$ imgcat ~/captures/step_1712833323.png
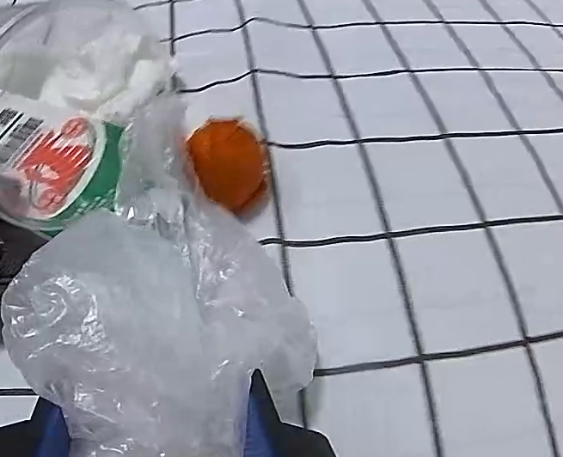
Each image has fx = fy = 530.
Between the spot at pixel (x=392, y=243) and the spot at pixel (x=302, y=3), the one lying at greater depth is the spot at pixel (x=302, y=3).
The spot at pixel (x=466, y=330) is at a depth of 0.163 m.
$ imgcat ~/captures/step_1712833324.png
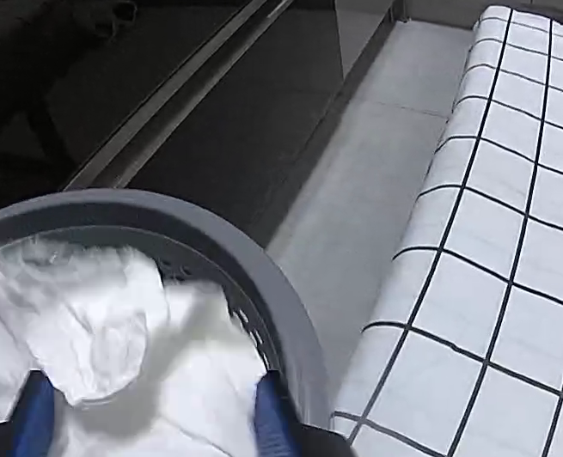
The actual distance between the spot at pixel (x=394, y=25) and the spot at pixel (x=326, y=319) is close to 0.896 m.
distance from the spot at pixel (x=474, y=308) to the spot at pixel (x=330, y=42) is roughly 0.749 m
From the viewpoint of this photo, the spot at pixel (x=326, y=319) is 0.746 m away.
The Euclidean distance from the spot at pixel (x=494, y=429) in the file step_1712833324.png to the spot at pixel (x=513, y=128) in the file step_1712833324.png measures 0.196 m.
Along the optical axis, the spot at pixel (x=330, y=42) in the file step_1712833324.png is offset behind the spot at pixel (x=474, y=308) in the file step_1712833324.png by 0.658 m.
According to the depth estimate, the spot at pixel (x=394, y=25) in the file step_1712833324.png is 1.304 m from the camera.
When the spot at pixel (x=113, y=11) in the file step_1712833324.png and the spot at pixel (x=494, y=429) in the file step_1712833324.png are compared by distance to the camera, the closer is the spot at pixel (x=494, y=429) in the file step_1712833324.png.
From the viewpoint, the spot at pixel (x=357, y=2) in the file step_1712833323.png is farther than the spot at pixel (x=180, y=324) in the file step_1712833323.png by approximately 0.174 m.
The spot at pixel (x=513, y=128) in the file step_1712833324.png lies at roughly 0.312 m from the camera.
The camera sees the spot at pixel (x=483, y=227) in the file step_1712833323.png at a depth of 0.190 m.
